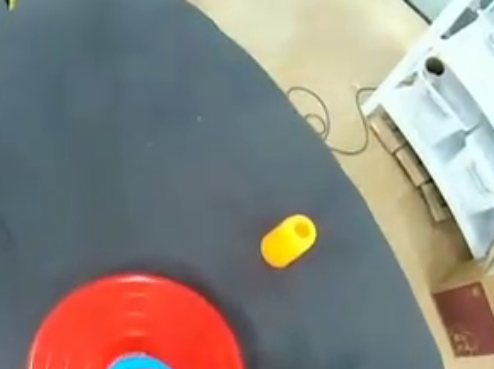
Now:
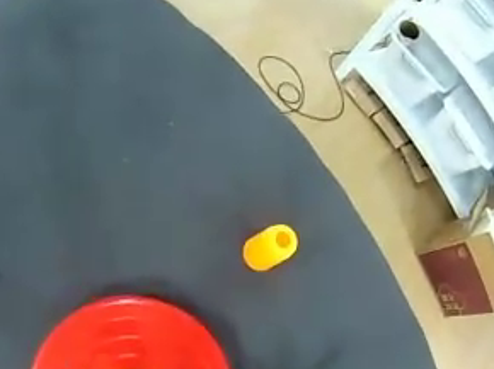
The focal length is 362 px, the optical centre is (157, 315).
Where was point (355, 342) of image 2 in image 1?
[370, 349]
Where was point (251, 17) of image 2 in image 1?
[282, 48]
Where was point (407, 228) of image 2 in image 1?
[424, 266]
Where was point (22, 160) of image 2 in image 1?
[51, 140]
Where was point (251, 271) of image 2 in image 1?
[268, 267]
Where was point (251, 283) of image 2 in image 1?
[268, 279]
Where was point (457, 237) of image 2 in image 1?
[472, 276]
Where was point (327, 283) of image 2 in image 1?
[344, 285]
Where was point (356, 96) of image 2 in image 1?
[381, 132]
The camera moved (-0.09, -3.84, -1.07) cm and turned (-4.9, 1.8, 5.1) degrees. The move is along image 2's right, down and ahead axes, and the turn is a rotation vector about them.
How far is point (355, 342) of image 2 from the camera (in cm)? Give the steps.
In image 1: (370, 349)
Lens distortion: too large to triangulate
Depth by eye: about 31.9 cm
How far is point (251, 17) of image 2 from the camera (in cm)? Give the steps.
In image 1: (282, 48)
Lens distortion: too large to triangulate
Depth by eye: about 115.7 cm
